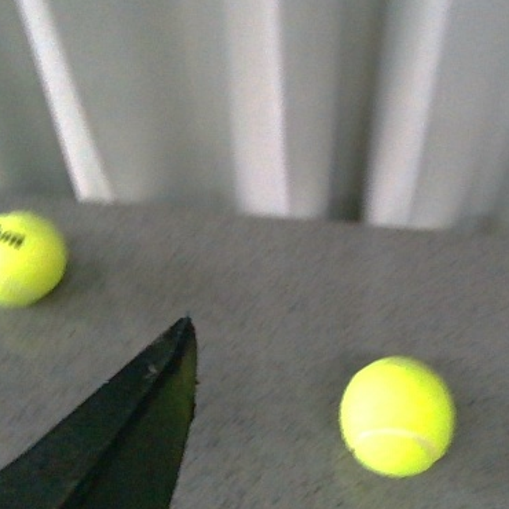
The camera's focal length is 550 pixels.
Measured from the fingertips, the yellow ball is 9 inches away.
